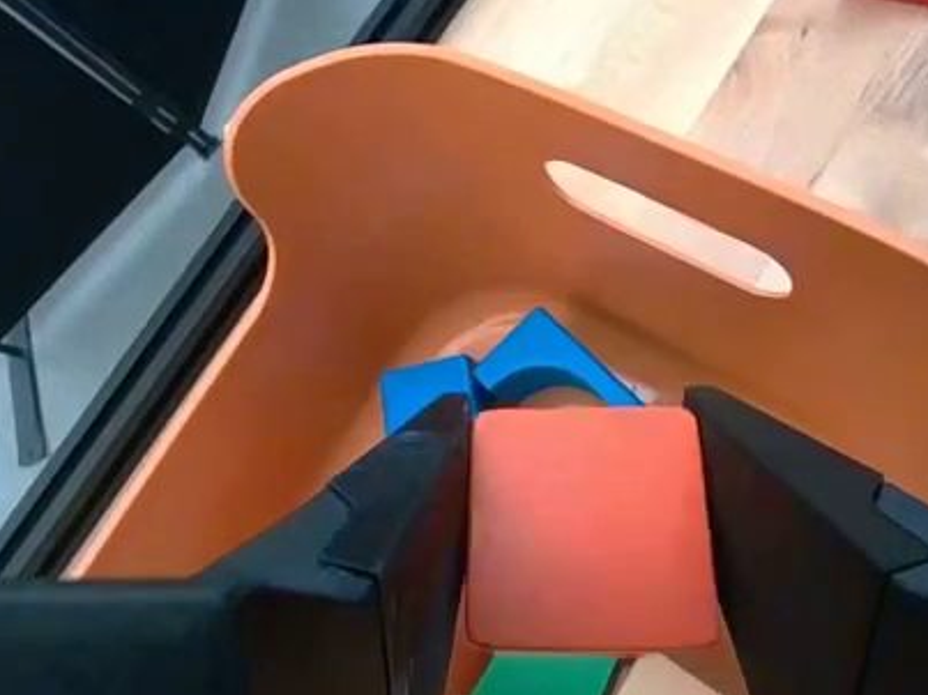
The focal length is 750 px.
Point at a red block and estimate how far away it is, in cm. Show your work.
Pixel: (592, 525)
Opposite edges: (591, 406), (591, 652)
Span in pixels = 652 - 406 = 246 px
Physical span ≈ 2.9 cm
Distance = focal length × physical span / span in pixels = 750 × 2.9 / 246 = 8.8 cm
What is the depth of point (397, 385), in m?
0.232
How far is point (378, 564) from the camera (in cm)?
6.2
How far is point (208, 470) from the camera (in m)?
0.211
